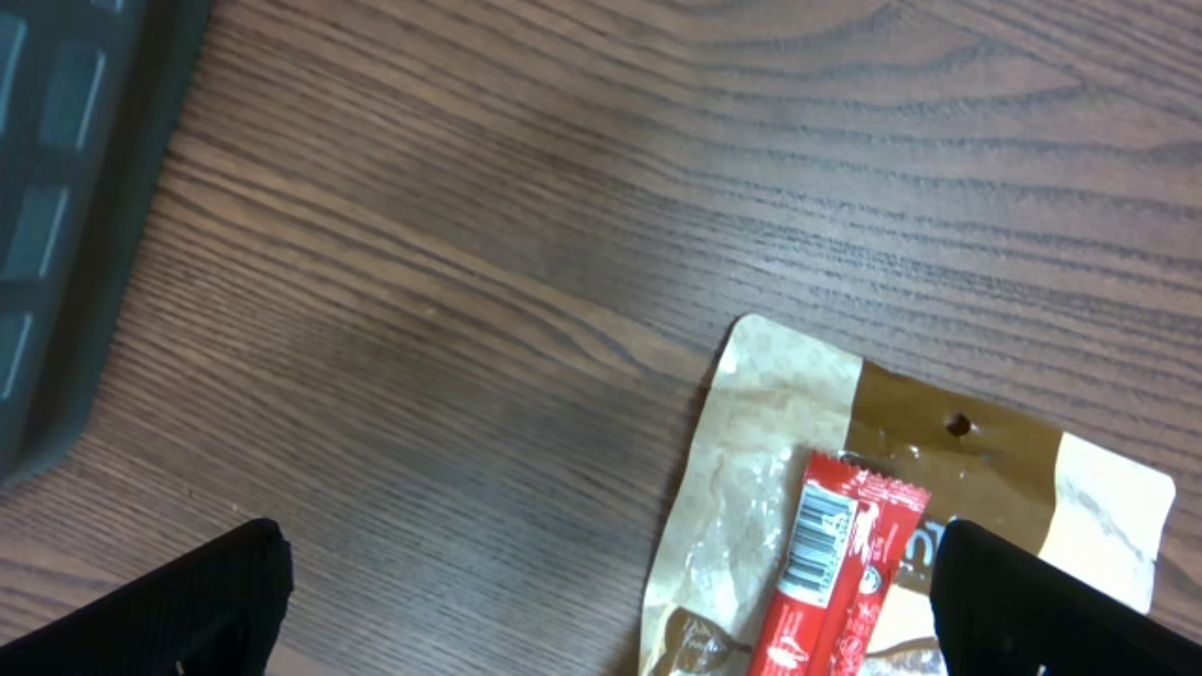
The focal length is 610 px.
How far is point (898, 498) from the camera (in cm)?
17.0
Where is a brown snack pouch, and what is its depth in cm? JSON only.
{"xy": [1017, 477], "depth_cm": 18.9}
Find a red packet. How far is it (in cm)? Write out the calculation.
Position in the image: (861, 507)
Endpoints: (786, 564), (884, 598)
Size in pixels = sqrt((884 - 786)**2 + (598 - 564)**2) = 104 px
Physical size ~ 2.9 cm
Depth = focal length * physical size / size in pixels = 610 * 2.9 / 104 = 17.0 cm
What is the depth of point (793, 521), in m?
0.180
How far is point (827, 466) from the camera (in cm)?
17.5
